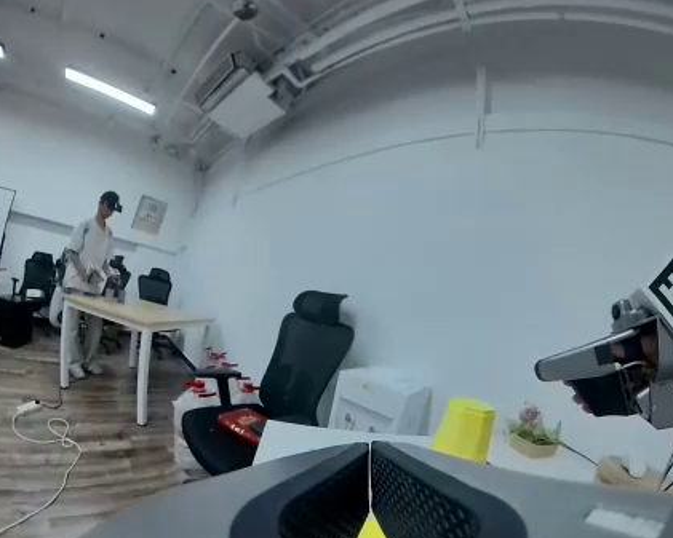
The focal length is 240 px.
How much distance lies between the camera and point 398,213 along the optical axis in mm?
1317

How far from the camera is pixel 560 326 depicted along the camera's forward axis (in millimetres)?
673

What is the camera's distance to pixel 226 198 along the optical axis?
314.4cm

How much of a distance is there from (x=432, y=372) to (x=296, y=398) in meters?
0.67

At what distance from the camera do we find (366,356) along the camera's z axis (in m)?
1.18

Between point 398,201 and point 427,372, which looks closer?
point 427,372

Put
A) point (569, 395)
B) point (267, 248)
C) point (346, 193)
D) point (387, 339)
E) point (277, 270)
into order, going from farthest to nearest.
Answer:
point (267, 248) → point (277, 270) → point (346, 193) → point (387, 339) → point (569, 395)

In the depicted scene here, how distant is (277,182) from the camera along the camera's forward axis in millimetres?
2325

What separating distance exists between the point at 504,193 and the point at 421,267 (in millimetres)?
531

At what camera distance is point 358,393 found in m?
0.81

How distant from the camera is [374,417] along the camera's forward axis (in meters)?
0.75

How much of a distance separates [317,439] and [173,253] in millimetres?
4515

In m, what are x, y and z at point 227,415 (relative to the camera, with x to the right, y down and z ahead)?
(-0.526, 0.652, 0.955)

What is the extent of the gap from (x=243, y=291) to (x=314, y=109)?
194.4 centimetres

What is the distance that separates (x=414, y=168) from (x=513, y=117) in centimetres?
62.7

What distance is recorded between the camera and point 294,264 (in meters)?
1.77

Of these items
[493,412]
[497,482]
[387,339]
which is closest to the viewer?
[497,482]

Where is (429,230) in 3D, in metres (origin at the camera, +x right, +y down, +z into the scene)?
(0.455, -0.203, 1.166)

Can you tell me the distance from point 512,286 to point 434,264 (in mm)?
371

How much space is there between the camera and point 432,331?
39.43 inches

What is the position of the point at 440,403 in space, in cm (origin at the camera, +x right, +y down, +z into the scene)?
(44.3, 57.1, 87.0)

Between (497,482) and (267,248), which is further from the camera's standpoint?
(267,248)

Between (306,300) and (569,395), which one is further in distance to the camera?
(306,300)
